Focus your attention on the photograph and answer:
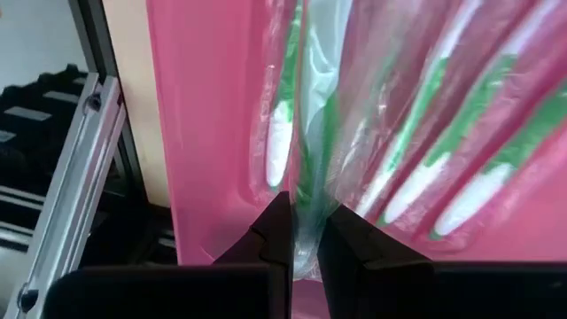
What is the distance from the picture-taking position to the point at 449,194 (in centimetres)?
15.8

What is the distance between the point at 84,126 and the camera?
0.17 metres

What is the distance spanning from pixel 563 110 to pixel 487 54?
0.142 ft

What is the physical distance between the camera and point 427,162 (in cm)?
14.8

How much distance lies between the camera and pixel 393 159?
0.492 ft

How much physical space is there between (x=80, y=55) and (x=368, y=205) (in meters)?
0.19

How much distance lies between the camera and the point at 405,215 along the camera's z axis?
17.1 cm

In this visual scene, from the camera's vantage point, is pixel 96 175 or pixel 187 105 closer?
pixel 187 105

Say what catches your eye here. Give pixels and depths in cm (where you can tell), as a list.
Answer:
- green toothbrush [306,133]
- pink tray [204,133]: 13.5 cm

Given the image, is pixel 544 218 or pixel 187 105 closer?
pixel 187 105

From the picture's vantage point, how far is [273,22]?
129mm

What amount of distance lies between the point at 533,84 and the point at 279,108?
0.11 m

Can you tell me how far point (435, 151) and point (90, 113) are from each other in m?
0.20

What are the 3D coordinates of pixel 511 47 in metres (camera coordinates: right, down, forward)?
(0.092, -0.044, 0.114)

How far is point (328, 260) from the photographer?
0.270 ft

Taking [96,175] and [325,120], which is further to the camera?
[96,175]

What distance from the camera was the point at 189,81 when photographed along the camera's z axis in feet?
0.36

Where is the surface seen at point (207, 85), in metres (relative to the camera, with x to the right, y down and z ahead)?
(-0.032, -0.031, 0.124)
